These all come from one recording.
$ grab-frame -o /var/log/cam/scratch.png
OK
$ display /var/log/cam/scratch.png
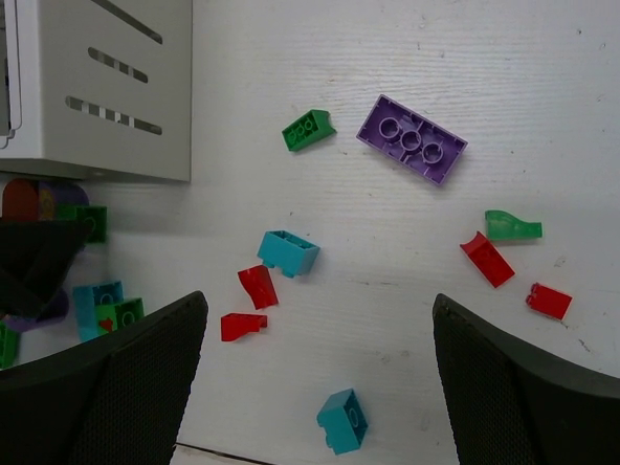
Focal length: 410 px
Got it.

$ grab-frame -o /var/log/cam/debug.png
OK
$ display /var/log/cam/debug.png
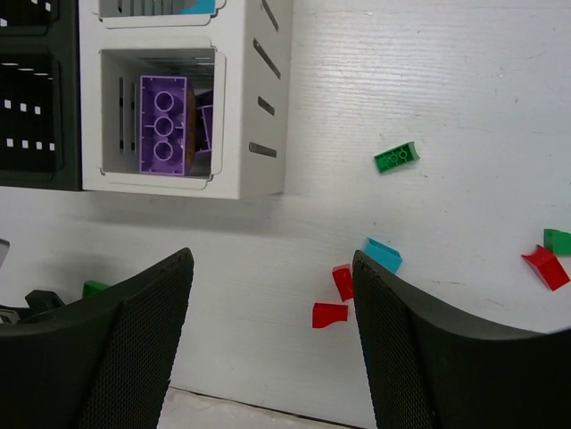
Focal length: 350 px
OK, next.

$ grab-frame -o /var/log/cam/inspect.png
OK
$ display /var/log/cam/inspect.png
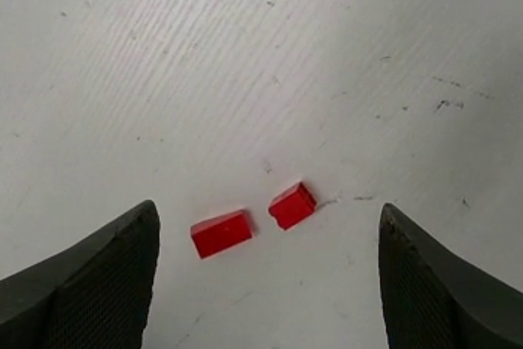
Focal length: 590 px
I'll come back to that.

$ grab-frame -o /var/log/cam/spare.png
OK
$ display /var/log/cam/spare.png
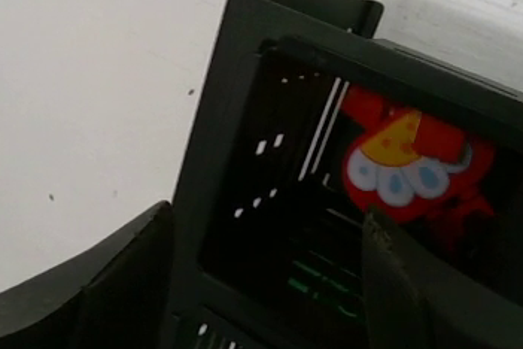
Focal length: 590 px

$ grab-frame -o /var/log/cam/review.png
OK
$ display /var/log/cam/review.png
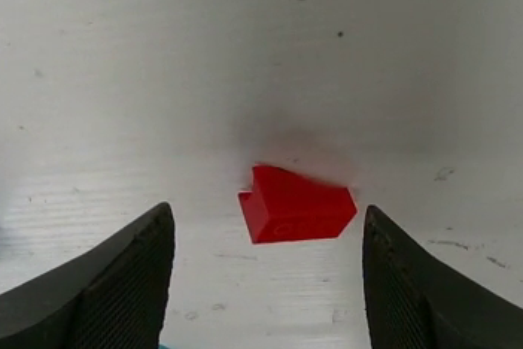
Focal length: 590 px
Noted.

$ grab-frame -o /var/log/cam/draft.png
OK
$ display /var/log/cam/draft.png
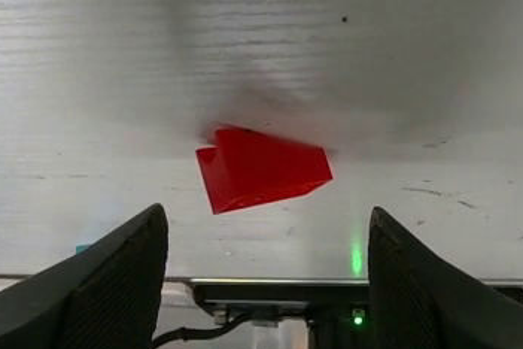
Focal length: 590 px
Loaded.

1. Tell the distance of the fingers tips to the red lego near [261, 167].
14 mm
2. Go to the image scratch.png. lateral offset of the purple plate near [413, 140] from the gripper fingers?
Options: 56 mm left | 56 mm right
56 mm right
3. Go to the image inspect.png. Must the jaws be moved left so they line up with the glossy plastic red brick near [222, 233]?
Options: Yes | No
Yes
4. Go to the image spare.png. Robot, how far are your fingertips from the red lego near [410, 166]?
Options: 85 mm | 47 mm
85 mm
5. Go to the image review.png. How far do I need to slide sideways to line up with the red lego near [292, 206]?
7 mm right
